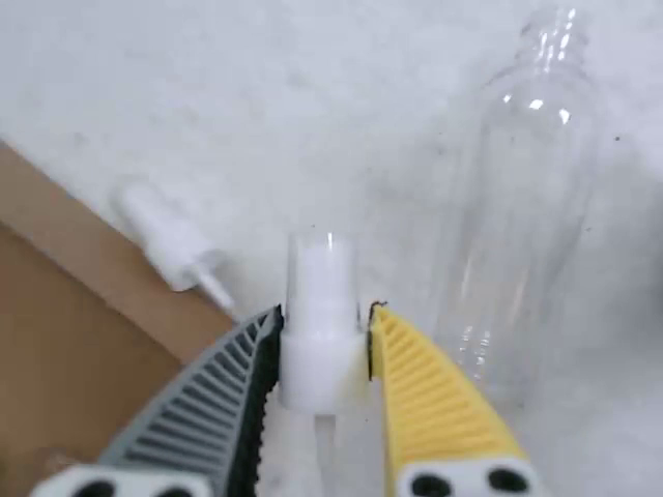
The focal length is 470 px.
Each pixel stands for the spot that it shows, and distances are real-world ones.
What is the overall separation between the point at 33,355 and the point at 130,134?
10.6 centimetres

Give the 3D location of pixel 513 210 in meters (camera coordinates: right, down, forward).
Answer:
(0.065, -0.014, 0.169)

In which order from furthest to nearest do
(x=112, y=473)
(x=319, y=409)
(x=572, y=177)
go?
1. (x=572, y=177)
2. (x=319, y=409)
3. (x=112, y=473)

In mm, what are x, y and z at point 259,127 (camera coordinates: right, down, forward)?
(-28, -46, 178)

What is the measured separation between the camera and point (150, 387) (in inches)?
7.75

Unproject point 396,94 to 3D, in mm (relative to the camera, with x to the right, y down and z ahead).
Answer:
(23, -56, 170)

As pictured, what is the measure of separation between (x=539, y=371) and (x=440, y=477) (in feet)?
0.382

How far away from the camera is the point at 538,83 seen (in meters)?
0.164

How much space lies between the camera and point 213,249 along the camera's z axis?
18.4 centimetres

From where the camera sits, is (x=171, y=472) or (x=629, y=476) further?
(x=629, y=476)

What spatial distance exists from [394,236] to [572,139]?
0.230ft

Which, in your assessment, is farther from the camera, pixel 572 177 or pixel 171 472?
pixel 572 177

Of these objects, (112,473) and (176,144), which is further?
(176,144)

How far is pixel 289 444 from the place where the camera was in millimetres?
191

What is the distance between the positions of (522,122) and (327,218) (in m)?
0.077

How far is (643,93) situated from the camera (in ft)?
0.524

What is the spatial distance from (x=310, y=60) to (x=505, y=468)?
0.147m

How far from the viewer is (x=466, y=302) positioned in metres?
0.175

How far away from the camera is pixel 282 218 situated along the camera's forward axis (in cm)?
18.0

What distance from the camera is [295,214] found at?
179 mm

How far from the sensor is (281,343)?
0.394ft

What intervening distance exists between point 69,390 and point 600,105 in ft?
0.779

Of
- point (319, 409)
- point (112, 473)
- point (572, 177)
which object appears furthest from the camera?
point (572, 177)
